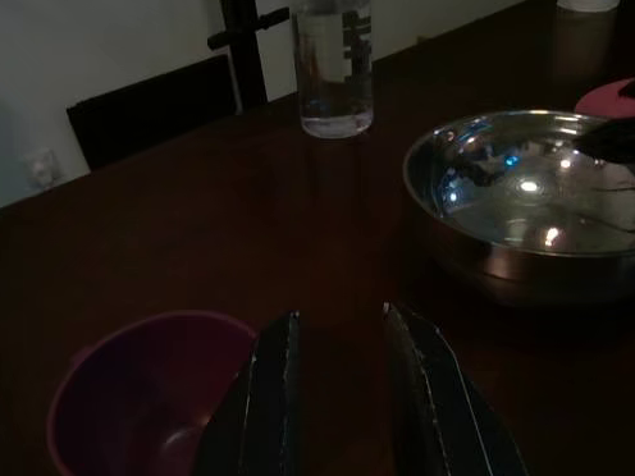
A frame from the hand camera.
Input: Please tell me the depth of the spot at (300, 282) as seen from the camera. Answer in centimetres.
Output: 35.4
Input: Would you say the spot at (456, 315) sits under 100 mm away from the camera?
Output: No.
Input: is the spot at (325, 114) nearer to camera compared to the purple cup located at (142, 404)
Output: No.
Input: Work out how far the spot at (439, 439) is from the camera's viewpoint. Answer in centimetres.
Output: 7.1
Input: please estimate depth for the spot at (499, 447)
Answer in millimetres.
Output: 71
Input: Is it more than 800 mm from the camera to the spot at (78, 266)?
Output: No.
